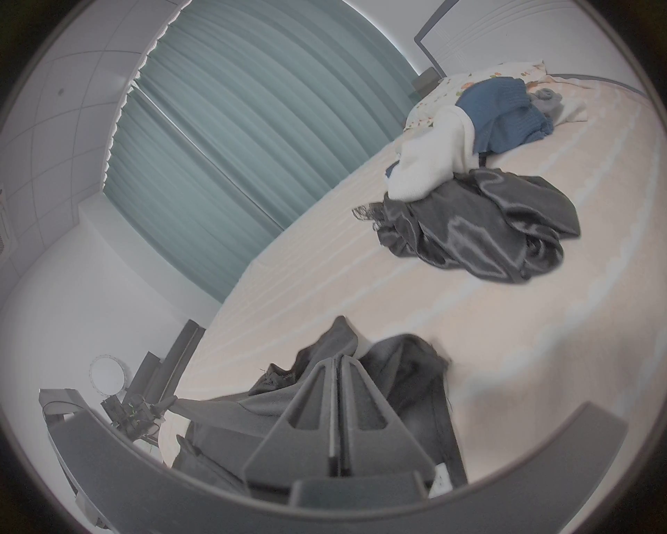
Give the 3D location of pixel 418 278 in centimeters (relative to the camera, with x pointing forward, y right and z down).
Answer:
(19.1, 9.6, 1.3)

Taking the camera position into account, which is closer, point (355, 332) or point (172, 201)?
point (355, 332)

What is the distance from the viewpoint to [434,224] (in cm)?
17.6

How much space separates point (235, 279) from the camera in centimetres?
209.8

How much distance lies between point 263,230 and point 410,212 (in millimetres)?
1703

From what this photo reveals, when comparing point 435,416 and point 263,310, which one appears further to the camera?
point 263,310

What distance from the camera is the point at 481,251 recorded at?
127 millimetres

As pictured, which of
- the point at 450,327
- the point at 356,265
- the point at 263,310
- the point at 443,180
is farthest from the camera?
the point at 263,310

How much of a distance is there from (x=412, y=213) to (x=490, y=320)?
147 mm

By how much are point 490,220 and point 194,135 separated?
201.9 cm

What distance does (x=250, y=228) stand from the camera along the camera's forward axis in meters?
1.682

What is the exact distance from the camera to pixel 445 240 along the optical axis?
0.159m

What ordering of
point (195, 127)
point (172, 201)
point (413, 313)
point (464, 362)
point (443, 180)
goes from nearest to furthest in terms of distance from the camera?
point (464, 362) → point (413, 313) → point (443, 180) → point (195, 127) → point (172, 201)

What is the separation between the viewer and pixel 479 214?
128 millimetres

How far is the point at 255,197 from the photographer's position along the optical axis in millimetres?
1503

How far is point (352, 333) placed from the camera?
19.0cm

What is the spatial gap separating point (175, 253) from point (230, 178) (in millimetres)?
1339

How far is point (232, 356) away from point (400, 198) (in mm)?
517

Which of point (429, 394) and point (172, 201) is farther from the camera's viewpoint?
point (172, 201)

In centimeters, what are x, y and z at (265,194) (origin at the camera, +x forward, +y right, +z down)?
(148.9, -60.4, -64.9)

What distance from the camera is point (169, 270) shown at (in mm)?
1890

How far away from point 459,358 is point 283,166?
63.35 inches

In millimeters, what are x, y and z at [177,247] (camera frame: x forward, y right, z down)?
(1786, -1922, -249)
